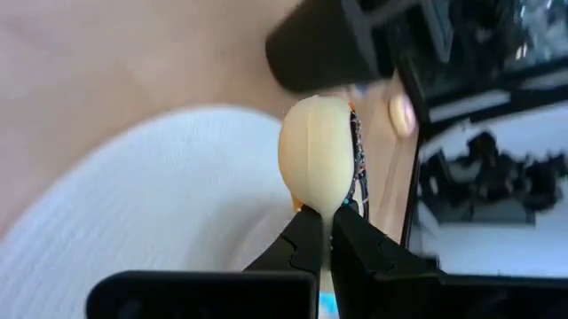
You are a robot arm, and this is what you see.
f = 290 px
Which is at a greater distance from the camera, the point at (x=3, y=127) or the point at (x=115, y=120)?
point at (x=115, y=120)
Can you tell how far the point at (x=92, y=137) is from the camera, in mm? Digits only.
159
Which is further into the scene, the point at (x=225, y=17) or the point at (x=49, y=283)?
point at (x=225, y=17)
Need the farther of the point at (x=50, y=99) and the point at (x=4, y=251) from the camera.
point at (x=50, y=99)
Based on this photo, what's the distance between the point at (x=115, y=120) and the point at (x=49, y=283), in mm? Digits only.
90
